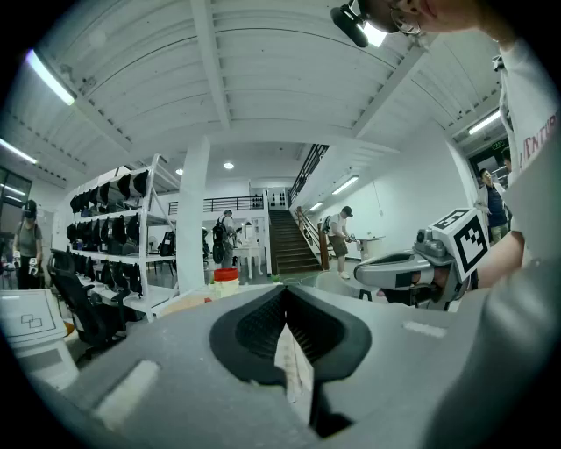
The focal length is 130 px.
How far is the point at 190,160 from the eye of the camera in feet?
4.605

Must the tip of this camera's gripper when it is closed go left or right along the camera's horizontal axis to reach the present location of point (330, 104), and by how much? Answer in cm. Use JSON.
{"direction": "right", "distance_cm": 65.2}

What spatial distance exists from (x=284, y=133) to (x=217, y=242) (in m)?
2.374

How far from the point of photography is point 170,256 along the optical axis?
1175mm

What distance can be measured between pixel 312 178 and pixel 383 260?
405.2 cm

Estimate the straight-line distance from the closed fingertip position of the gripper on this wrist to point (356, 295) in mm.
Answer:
1324

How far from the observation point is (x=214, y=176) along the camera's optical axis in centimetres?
643.5

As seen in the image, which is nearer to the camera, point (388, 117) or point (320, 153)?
point (388, 117)

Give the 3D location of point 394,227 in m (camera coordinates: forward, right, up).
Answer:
(2.444, 2.477, -0.144)

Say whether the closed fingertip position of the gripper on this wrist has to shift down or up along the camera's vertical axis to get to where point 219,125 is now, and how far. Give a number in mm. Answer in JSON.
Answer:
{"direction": "up", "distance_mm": 1426}

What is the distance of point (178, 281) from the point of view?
115.3 cm

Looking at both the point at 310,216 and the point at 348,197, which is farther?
the point at 310,216

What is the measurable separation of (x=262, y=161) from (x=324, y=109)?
564.8 centimetres

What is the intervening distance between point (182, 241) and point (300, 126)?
7.109 feet

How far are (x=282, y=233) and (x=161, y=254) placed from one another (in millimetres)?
4178

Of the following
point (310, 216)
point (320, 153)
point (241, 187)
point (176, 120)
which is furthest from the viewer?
point (241, 187)

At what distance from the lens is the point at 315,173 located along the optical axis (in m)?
3.618

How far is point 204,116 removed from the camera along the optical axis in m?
1.410

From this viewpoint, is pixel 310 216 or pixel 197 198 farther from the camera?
pixel 310 216

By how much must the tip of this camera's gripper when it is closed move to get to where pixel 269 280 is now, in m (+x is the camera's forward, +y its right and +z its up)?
(2.746, -0.308, -1.293)

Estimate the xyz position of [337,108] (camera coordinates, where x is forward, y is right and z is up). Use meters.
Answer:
(1.461, 0.782, 1.603)

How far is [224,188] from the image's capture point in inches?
270.20

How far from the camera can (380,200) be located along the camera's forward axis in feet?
9.113

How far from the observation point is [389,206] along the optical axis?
2535mm

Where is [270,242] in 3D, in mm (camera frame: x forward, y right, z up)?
(3260, -307, -533)

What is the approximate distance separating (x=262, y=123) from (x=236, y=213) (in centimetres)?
543.2

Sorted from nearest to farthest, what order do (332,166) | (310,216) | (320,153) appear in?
(332,166) < (320,153) < (310,216)
